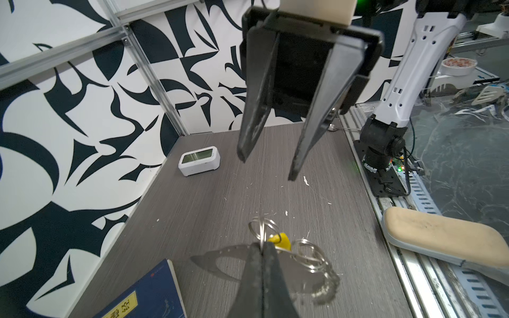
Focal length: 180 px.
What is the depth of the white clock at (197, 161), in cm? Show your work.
Real size ≈ 14.6 cm
Edge pixels: (178, 166), (219, 156)
Apparent size = √((219 - 178)² + (166 - 156)²) = 42 px
Depth = focal length · real size / apparent size = 180 · 14.6 / 42 = 62.6 cm
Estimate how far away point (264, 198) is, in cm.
51.2
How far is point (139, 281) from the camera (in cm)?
40.4
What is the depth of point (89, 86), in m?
0.523
